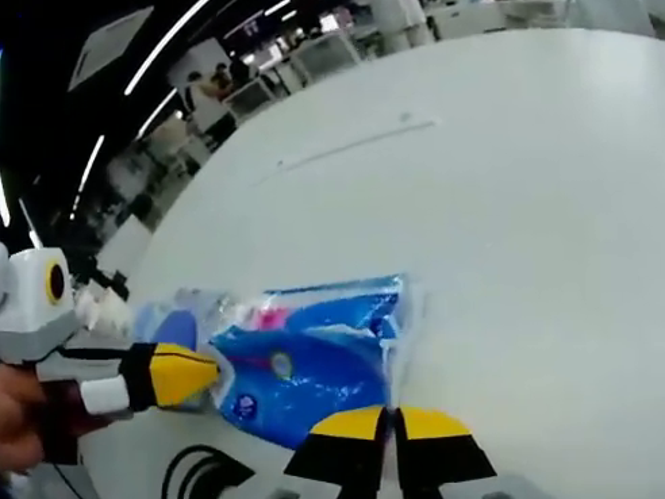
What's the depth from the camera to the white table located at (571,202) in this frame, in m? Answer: Roughly 0.139 m.
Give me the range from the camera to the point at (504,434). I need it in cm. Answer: Roughly 8.8 cm.
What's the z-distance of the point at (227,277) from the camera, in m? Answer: Roughly 0.293 m.
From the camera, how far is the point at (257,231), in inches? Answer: Roughly 12.7 in.
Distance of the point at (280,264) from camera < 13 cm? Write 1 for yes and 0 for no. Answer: 0
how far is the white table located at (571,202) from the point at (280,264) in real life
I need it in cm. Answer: Roughly 23.8 cm.
